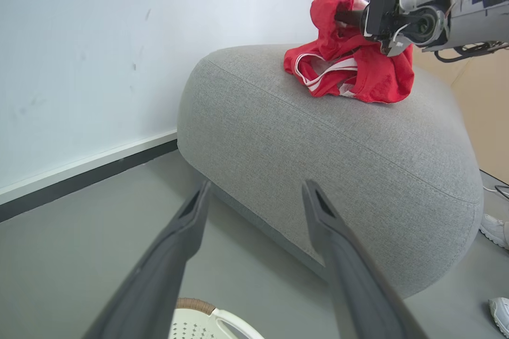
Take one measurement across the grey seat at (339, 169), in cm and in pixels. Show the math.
Actual span ≈ 51.1 cm
Edge pixels: (177, 138), (483, 197)
Apparent span = √((483 − 177)² + (197 − 138)²) = 312 px
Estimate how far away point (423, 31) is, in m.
0.27
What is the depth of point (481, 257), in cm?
69.0
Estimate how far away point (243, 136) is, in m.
0.38
